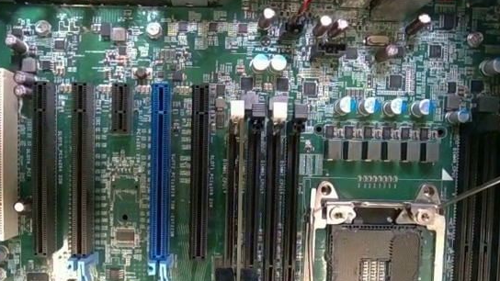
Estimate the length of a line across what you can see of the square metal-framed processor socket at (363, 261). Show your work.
Actual size ~ 7.6 cm
Endpoints: (305, 261), (443, 263)
Apparent size = sqrt((443 - 305)**2 + (263 - 261)**2) = 138 px
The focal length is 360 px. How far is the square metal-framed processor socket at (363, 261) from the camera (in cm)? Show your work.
Distance = focal length * actual size / apparent size = 360 * 7.6 / 138 = 19.8 cm
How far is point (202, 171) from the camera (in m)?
0.185
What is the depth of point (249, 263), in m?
0.191
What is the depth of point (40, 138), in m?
0.183
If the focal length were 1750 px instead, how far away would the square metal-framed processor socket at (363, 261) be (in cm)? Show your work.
Distance = focal length * actual size / apparent size = 1750 * 7.6 / 138 = 96.4 cm
